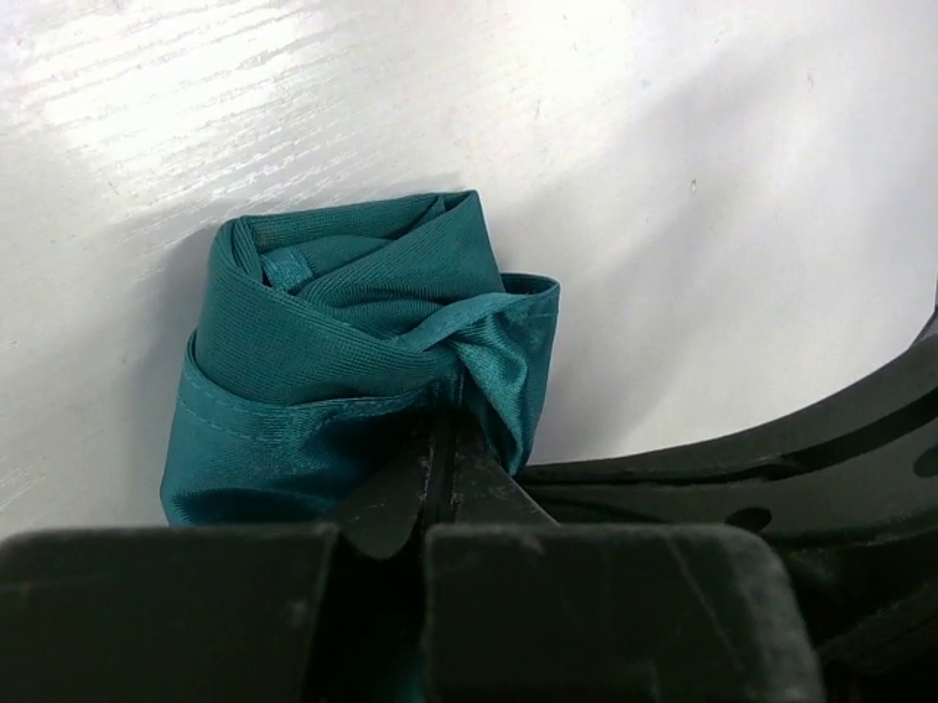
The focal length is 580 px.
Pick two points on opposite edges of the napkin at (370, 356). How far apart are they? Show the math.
Real size ≈ 8.3 cm
Edges: (181, 380), (555, 333)
Size in the image = √((555 − 181)² + (380 − 333)²) = 377 px
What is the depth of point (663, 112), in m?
0.188
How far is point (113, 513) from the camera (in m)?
0.112
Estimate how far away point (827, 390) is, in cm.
34.5
